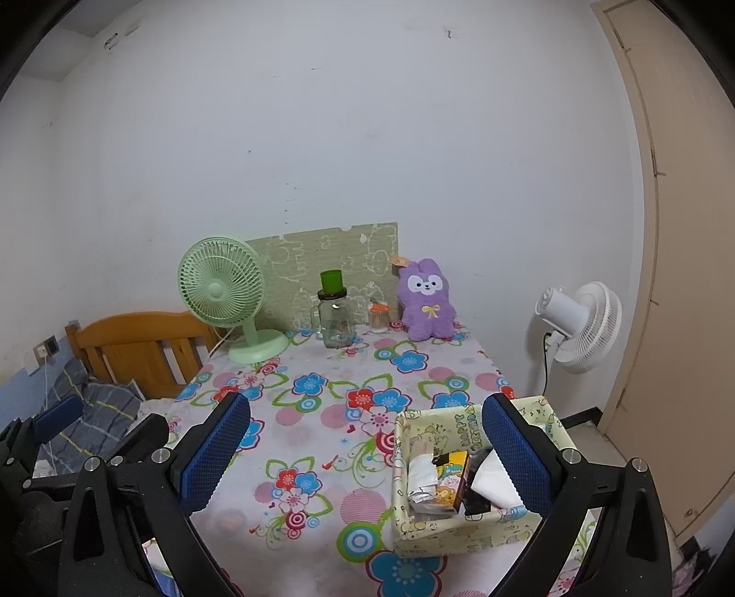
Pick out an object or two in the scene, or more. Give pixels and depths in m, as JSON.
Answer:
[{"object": "green desk fan", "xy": [223, 287], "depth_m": 0.557}, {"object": "purple plush bunny", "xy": [426, 301], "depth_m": 0.696}, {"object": "green cap", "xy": [331, 282], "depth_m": 0.668}, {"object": "patterned fabric storage box", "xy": [440, 533], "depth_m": 0.176}, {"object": "tabletop", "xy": [331, 408], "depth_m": 0.493}, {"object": "orange lid", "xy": [380, 307], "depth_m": 0.733}]

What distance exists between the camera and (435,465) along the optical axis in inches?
10.64

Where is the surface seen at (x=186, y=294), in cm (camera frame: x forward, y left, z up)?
(57.3, 42.1, 4.8)

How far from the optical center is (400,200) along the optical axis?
72.5 centimetres

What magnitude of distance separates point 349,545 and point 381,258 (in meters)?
0.686

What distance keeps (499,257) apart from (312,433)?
71.2 centimetres

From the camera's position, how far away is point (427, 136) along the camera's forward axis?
658mm

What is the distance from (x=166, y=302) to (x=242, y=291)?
1.534ft

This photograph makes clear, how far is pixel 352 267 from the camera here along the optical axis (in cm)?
79.1

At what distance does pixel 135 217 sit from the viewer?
689mm

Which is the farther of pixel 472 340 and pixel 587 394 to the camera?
pixel 587 394

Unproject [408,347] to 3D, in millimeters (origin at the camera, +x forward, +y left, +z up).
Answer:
(678, -105, -79)

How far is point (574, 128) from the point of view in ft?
2.008

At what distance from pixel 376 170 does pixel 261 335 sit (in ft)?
1.848

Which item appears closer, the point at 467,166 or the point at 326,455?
the point at 326,455

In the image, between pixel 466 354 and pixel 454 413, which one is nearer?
pixel 454 413

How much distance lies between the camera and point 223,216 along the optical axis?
720 mm

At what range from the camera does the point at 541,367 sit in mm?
934
